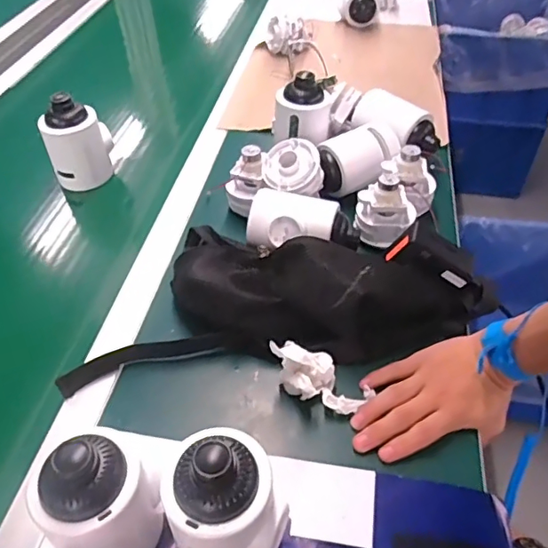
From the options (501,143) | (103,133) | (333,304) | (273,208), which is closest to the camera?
(333,304)

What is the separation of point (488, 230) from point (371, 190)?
0.879 m

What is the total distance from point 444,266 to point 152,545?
1.196 feet

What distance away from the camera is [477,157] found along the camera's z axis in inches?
72.42

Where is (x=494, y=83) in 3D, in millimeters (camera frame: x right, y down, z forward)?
(660, -572, 1582)

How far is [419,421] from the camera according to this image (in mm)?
469

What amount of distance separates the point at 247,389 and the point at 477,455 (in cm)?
21.7

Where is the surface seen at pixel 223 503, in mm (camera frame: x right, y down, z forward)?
(-32, 146, 341)

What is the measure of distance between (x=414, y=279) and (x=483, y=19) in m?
1.572

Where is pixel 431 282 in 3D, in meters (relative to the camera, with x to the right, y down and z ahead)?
(0.159, 0.009, 0.539)

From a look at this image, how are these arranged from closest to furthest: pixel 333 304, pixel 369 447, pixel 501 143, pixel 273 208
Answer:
pixel 369 447 → pixel 333 304 → pixel 273 208 → pixel 501 143

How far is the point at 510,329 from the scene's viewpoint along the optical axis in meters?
0.463

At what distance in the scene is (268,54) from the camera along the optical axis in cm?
100.0

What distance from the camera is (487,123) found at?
1724 millimetres

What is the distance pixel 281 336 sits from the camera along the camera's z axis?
53.4cm

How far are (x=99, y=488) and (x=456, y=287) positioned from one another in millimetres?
379

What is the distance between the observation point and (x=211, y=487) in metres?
0.342

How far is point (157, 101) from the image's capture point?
192.6 centimetres

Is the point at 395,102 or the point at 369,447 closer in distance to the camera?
the point at 369,447

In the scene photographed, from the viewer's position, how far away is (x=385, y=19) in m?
1.103

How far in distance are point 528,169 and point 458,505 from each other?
63.57 inches

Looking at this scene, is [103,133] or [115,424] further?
[103,133]

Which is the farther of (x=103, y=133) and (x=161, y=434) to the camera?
(x=103, y=133)
